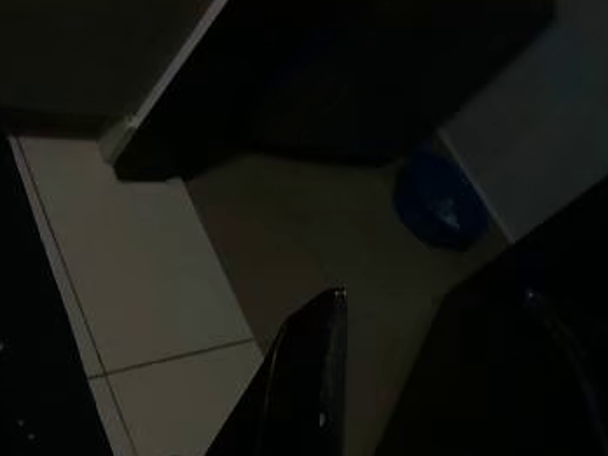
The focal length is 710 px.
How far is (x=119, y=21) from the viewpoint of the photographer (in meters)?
0.936

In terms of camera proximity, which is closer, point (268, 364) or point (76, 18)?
point (268, 364)

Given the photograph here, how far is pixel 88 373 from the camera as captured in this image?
2.999 feet

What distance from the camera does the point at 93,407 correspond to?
0.891 m

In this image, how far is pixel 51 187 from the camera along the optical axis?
3.453 feet

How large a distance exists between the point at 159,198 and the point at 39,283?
26.6 centimetres

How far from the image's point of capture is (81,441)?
859 millimetres

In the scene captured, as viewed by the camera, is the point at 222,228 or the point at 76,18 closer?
the point at 76,18

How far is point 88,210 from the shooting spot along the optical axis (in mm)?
1063

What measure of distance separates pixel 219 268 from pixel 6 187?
0.327 metres

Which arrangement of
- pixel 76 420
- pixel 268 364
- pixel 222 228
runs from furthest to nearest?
pixel 222 228
pixel 76 420
pixel 268 364

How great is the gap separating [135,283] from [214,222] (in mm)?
209

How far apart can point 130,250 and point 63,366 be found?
0.702 feet

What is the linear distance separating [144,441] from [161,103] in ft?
1.544

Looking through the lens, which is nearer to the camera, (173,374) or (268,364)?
(268,364)

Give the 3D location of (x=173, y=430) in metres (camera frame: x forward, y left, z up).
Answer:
(0.929, 0.165, -0.260)

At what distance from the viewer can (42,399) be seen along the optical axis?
864mm

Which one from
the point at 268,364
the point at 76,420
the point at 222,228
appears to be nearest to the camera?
the point at 268,364

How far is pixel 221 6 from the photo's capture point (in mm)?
944

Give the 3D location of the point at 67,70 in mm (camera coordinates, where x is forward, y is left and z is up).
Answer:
(974, 315, 211)

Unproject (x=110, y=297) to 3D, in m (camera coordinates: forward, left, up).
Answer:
(0.997, 0.262, -0.095)

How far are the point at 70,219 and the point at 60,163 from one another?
4.06 inches

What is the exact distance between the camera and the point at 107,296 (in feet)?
3.265
